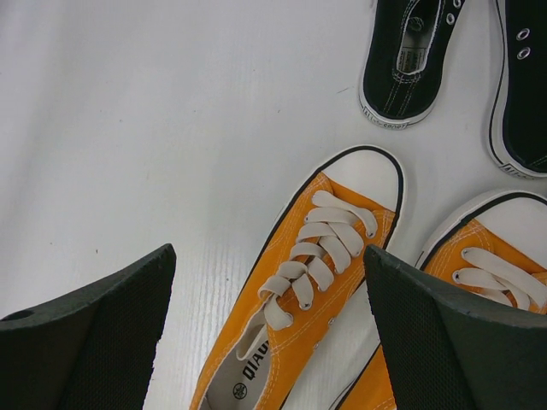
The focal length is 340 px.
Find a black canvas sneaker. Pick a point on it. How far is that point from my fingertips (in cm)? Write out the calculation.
Where the fingertips would meet: pixel (267, 252), depth ≈ 14.9 cm
Black canvas sneaker: pixel (413, 29), depth ≈ 25.2 cm
Ahead = object depth - fingertip depth = 25.2 - 14.9 = 10.3 cm
Right of the fingertips ≈ 10.9 cm
Down from the fingertips ≈ -15.5 cm
Total distance = √(ahead² + right² + down²) = √(10.3² + 10.9² + (-15.5)²) = 21.6 cm
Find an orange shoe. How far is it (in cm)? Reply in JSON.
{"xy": [308, 269], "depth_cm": 21.9}
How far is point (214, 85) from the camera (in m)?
0.337
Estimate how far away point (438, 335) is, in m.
0.083
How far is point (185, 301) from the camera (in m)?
0.294
